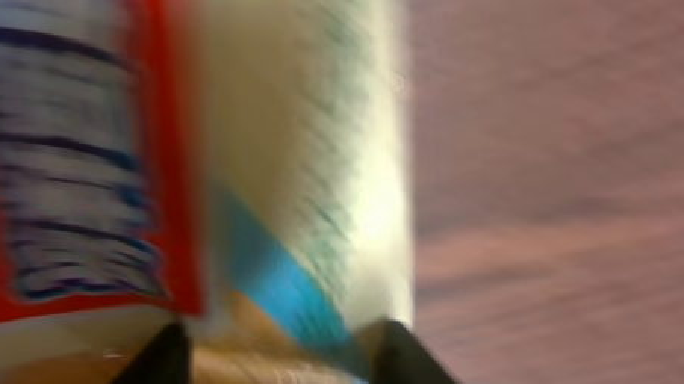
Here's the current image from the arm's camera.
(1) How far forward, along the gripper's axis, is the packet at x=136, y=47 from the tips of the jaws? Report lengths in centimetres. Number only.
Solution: 2.2
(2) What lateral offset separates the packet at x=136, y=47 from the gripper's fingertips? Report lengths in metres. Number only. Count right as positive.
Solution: -0.025
